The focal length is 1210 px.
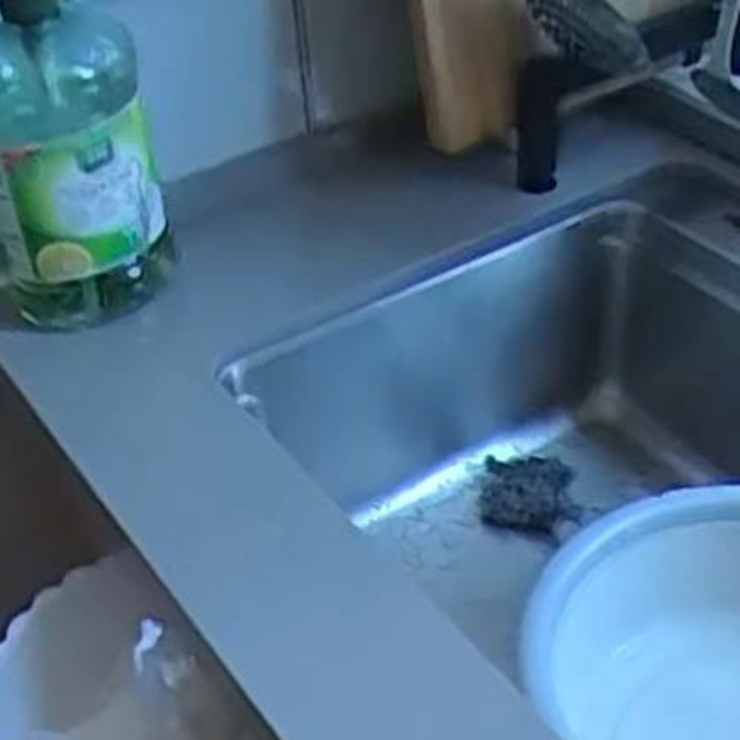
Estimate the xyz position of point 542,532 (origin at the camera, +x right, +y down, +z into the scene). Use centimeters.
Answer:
(14.1, 13.2, 97.7)

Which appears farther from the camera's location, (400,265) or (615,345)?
(615,345)

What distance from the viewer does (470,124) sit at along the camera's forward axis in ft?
3.049

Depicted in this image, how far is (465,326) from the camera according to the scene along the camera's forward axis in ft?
3.640

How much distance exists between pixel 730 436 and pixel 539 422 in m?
0.172

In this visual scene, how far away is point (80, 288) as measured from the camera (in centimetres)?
88.4

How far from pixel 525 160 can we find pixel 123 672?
531 millimetres

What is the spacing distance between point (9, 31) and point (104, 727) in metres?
0.442

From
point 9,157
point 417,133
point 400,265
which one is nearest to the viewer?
point 9,157

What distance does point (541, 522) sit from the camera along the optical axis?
97.8 cm

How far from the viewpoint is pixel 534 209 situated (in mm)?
1008

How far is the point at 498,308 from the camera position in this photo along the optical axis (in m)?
1.087

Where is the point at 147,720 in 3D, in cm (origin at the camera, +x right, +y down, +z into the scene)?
(-12.5, 19.7, 67.7)

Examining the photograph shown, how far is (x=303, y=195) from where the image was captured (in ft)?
3.494

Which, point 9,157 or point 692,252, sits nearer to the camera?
point 9,157

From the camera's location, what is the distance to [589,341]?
1.067m

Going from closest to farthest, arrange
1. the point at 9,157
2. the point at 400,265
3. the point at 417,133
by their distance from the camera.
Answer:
the point at 9,157 → the point at 400,265 → the point at 417,133

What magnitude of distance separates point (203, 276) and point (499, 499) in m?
0.301

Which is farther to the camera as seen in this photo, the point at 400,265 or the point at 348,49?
the point at 348,49

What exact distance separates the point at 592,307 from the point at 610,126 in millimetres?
195

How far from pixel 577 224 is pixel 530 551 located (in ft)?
0.887

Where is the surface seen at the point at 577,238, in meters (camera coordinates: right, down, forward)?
(0.171, -0.108, 1.005)

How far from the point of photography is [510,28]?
0.967 m
